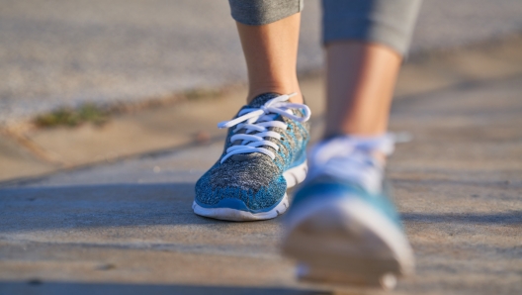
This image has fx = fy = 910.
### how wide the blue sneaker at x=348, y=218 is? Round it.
10 cm

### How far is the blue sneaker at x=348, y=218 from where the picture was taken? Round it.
80 cm

